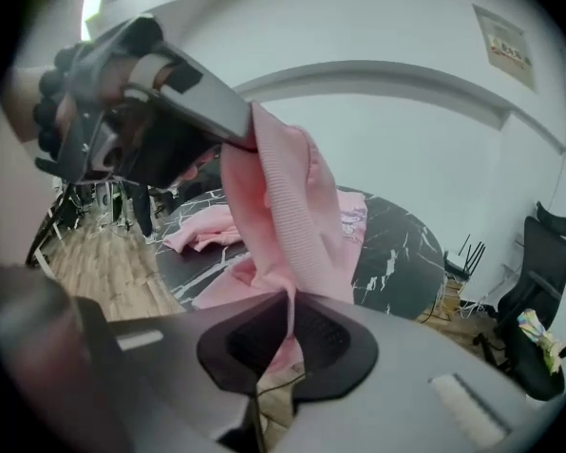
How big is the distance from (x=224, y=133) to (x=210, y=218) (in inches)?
8.46

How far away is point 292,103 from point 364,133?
60.9 centimetres

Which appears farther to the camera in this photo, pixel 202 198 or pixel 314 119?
pixel 314 119

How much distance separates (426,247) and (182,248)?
1.609 ft

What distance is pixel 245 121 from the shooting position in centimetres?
8.5

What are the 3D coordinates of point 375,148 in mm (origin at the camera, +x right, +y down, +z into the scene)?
(590, -505, 743)

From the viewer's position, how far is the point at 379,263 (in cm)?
20.2

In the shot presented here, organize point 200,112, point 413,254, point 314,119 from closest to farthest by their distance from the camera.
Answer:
1. point 200,112
2. point 413,254
3. point 314,119

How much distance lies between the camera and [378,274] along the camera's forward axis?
7.14 inches

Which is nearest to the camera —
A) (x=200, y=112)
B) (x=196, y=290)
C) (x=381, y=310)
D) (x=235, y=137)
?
(x=200, y=112)

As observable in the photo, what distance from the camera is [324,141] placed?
2.983 ft

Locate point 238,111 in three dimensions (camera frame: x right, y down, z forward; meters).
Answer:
(-0.031, -0.077, 0.079)

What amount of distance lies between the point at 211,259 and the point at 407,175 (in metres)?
1.092

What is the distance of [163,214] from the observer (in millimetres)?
2072

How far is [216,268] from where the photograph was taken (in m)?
0.197

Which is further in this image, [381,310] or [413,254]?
[413,254]

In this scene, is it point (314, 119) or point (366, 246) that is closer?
point (366, 246)

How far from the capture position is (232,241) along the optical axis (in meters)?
0.246

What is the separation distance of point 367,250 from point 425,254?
5.56 inches

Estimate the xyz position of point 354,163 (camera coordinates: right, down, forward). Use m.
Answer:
(0.486, -0.431, 0.858)

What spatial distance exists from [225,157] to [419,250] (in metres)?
0.370

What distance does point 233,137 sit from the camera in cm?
8.9

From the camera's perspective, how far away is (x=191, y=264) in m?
0.201
